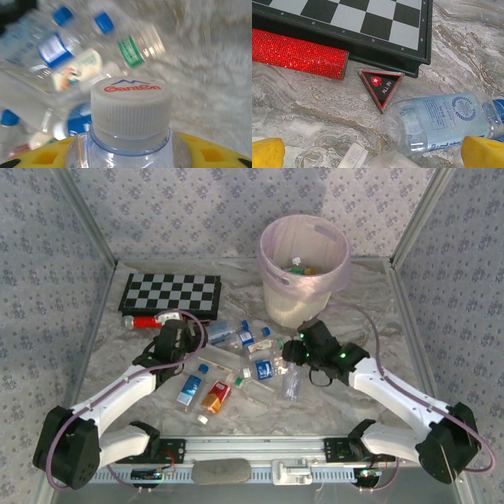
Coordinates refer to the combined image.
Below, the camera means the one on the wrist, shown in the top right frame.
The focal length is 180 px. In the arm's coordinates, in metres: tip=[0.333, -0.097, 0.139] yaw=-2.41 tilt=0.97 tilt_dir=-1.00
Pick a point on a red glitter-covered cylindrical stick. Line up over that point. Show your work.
Red glitter-covered cylindrical stick: pixel (281, 51)
Spot straight below the gripper: (352, 159)
Offset right in the image ≈ -0.086 m
Offset up in the image ≈ 0.112 m
Image right, in the arm's axes = (cos(yaw), sin(yaw)) = (cos(-2.41), sin(-2.41)) = (-0.744, -0.668)
Image up, in the arm's axes = (-sin(yaw), cos(yaw)) = (0.668, -0.744)
Move = offset right · image right + offset up · image up = -0.086 · (-0.744, -0.668) + 0.112 · (0.668, -0.744) = (0.139, -0.026) m
Goal = tip + move = (0.333, -0.097) + (0.139, -0.026) = (0.472, -0.123) m
Length of the move = √(0.139² + (-0.026)²) = 0.141 m
Lined up to begin with (within 0.02 m)? 0.141 ≥ 0.02, so no
